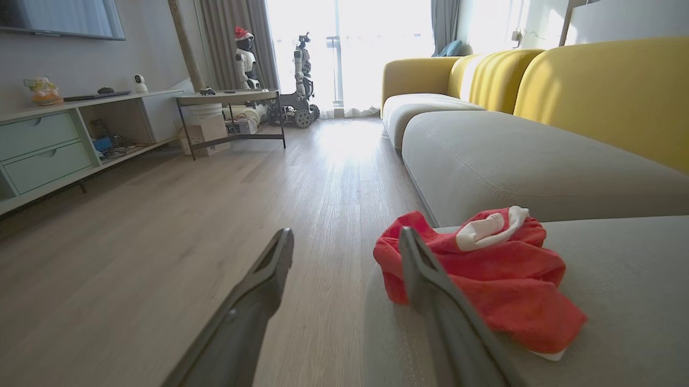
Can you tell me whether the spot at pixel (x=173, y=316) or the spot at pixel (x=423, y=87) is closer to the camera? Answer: The spot at pixel (x=173, y=316).
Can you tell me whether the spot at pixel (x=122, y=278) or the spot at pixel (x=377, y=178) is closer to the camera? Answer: The spot at pixel (x=122, y=278).
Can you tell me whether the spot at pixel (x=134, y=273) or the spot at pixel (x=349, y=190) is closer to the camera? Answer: The spot at pixel (x=134, y=273).
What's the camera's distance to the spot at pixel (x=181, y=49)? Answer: 2.83m.
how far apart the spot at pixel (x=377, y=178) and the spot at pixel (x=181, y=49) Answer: 2.70m.
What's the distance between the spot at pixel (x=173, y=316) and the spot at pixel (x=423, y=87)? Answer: 2.74m.
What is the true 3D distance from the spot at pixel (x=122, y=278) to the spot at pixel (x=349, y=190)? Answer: 1.02m.
